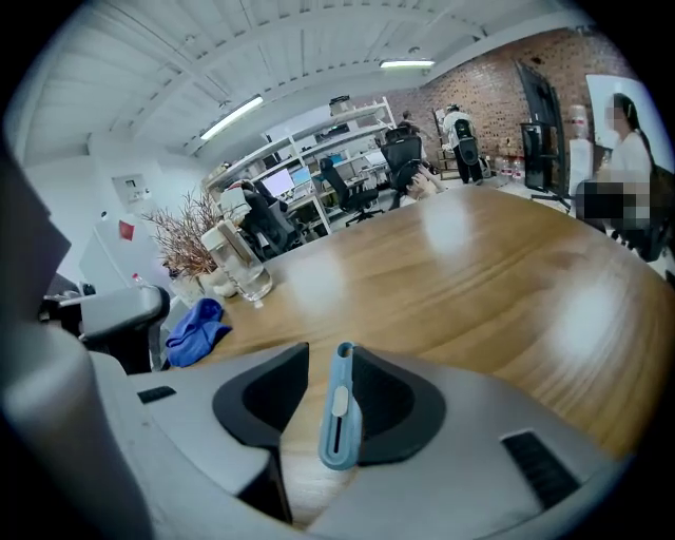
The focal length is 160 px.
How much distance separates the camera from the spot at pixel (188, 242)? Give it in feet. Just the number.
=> 0.9
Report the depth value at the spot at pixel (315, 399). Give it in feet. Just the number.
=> 0.4
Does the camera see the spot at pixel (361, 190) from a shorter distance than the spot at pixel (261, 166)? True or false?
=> true
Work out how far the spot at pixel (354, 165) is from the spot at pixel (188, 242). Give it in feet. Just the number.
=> 10.4
